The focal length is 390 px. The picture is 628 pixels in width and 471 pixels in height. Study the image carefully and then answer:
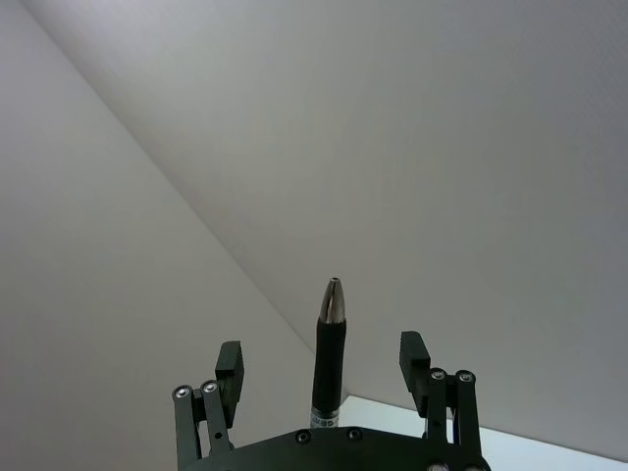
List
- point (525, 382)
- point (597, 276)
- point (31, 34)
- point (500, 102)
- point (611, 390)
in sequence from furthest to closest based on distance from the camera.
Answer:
point (31, 34) → point (525, 382) → point (611, 390) → point (597, 276) → point (500, 102)

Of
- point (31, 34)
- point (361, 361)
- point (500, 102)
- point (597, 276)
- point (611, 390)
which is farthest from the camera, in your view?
point (31, 34)

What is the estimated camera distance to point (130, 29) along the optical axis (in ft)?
1.770

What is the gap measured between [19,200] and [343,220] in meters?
0.676

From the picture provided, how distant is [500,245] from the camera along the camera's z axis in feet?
1.018

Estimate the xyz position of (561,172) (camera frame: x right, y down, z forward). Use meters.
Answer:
(0.157, -0.040, 0.240)

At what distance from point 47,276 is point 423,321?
0.695 metres

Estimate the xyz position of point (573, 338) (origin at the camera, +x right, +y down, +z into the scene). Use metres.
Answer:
(0.217, 0.085, 0.317)

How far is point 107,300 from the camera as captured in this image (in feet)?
2.530

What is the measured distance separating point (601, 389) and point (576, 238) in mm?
163

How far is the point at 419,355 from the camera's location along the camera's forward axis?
6.29 inches

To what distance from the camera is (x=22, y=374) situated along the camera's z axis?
2.217ft

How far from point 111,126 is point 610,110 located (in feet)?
3.053

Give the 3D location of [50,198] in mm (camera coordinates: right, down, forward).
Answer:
(-525, -75, 773)

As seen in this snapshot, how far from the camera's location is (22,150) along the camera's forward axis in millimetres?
769

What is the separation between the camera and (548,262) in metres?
0.288

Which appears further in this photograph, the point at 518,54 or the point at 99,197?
the point at 99,197

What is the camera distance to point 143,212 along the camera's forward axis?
2.819ft

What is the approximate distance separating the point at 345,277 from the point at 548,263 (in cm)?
28.9

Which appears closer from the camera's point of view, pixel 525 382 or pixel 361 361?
pixel 525 382

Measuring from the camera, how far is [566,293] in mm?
294

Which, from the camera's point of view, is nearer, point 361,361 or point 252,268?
point 361,361

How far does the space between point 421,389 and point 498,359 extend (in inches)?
12.11
